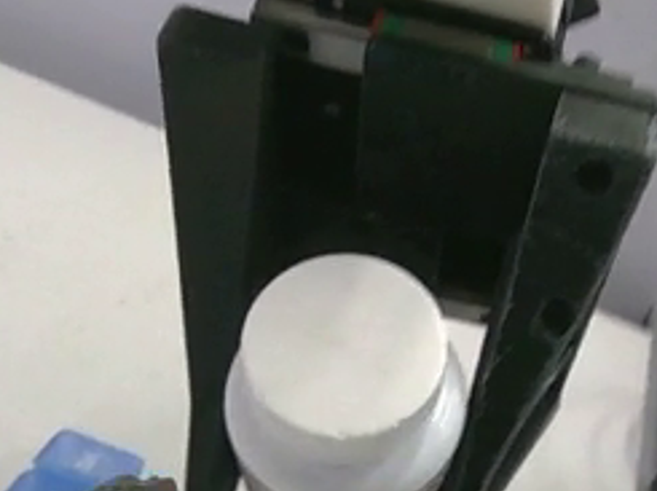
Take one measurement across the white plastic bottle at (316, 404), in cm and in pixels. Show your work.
True size ~ 4.8 cm
Edges: (228, 378), (454, 446)
Size in the image = sqrt((454 - 228)**2 + (446 - 378)**2) = 236 px
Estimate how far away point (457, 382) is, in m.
0.222
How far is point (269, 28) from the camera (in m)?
0.206
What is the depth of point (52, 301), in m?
0.547
